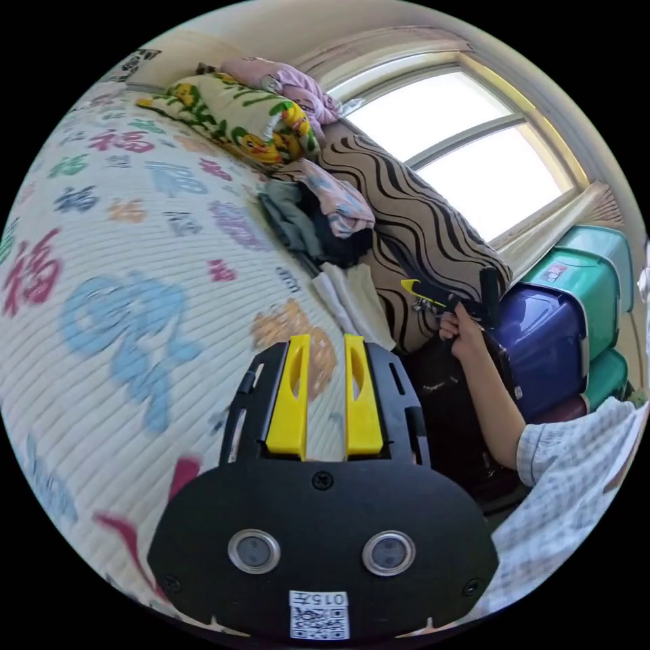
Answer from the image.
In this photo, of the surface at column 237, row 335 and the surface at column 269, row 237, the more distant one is the surface at column 269, row 237.
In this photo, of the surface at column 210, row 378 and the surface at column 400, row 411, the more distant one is the surface at column 210, row 378.
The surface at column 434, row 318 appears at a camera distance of 89.3 cm.
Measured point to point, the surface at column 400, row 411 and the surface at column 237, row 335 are 28.7 cm apart.
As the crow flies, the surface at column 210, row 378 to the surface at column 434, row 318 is 97.9 cm.
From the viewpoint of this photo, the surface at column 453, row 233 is 74.0 cm away.
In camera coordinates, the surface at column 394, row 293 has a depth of 89.5 cm.
